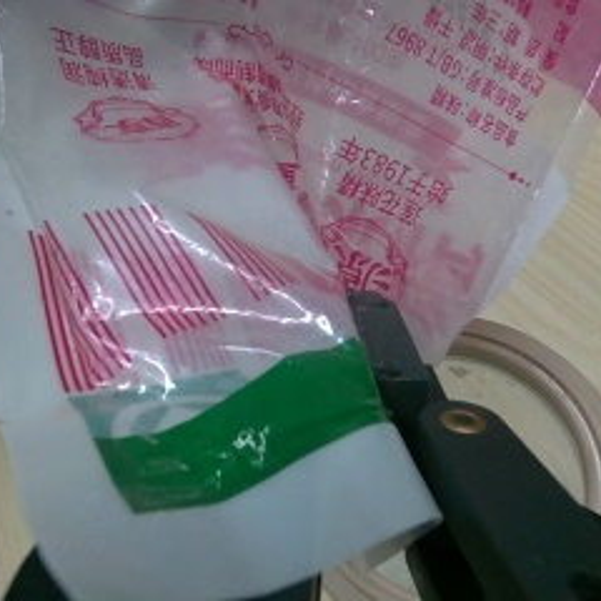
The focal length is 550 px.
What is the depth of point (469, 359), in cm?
14.9
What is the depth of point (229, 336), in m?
0.078
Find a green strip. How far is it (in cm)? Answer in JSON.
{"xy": [186, 467], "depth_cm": 6.4}
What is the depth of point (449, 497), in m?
0.063
